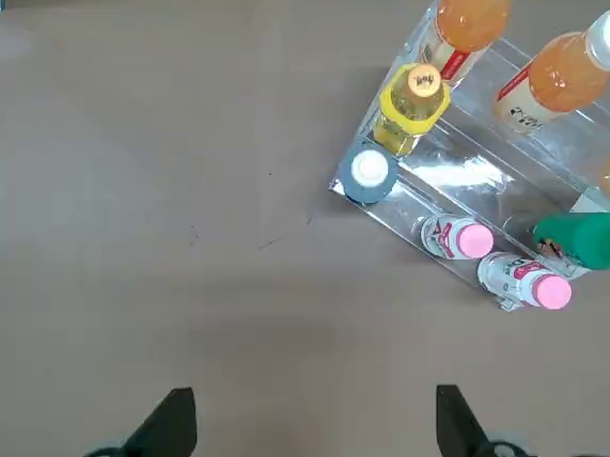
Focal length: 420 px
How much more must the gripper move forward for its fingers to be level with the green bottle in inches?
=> around 11.3 inches
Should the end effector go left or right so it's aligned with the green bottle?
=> right
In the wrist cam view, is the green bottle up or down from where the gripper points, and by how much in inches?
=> up 1.0 inches
